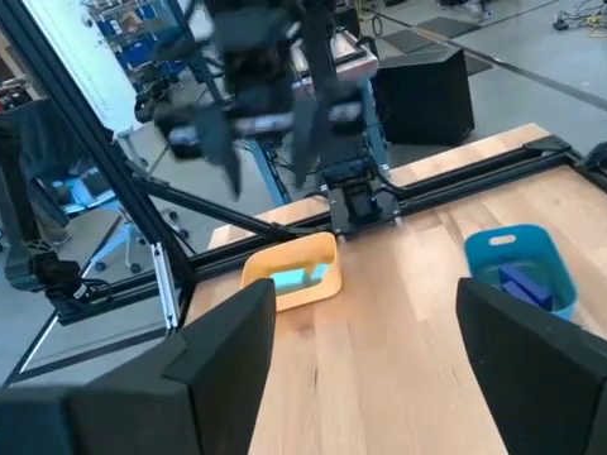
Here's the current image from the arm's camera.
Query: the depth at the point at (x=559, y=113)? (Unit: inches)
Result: 98.7 in.
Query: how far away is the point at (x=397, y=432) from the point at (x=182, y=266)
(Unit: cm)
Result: 50.5 cm.
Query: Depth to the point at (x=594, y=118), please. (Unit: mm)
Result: 2307 mm.
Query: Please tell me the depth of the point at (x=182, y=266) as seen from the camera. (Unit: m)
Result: 0.783 m.
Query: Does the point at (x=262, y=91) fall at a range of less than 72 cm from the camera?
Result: Yes.
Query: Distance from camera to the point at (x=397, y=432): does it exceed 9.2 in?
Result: Yes.
